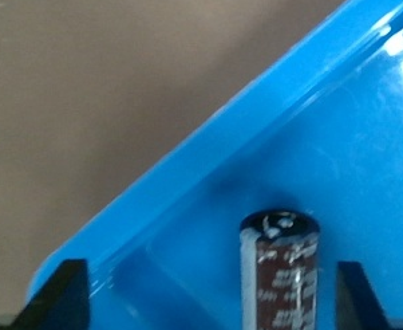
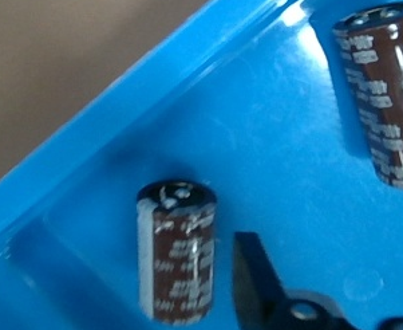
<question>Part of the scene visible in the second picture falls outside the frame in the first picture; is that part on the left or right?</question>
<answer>right</answer>
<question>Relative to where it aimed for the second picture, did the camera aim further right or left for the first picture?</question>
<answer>left</answer>
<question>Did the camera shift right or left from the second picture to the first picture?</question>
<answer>left</answer>
